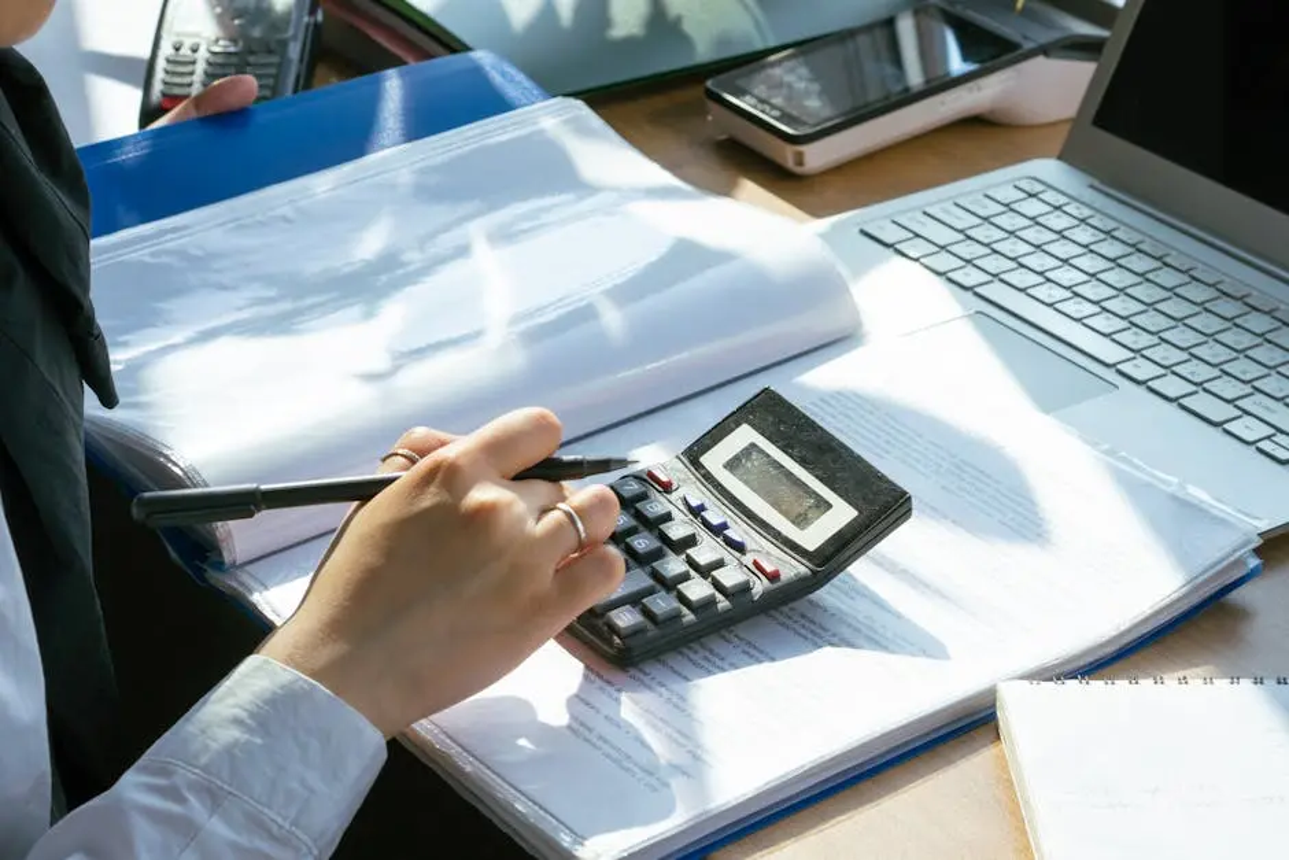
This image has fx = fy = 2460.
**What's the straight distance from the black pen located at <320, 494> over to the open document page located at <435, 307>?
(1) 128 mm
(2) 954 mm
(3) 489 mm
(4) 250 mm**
1

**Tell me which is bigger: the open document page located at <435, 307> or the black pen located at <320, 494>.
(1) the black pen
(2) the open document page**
2

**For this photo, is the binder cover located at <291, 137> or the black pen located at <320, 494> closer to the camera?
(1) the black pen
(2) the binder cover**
1

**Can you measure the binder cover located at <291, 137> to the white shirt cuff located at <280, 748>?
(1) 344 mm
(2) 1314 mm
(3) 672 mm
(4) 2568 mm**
1

